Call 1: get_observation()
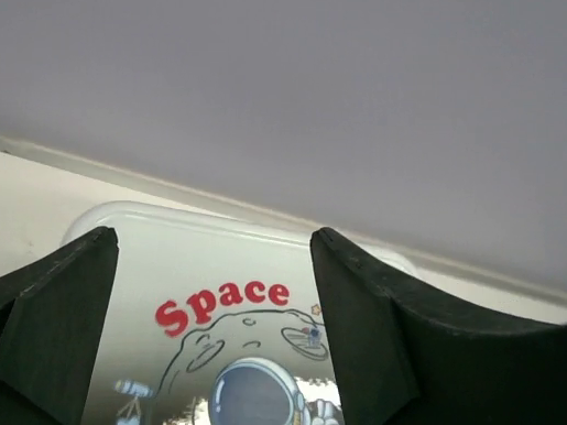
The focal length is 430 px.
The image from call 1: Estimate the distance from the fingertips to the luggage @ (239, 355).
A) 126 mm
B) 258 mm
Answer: B) 258 mm
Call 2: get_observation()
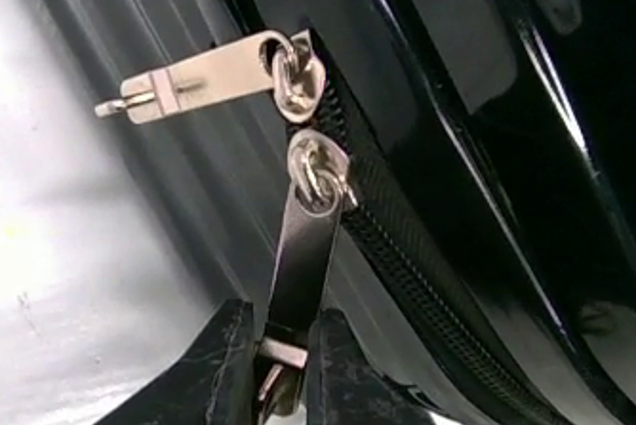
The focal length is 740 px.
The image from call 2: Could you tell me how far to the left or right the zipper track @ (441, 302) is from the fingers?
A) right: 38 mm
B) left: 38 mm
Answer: A) right: 38 mm
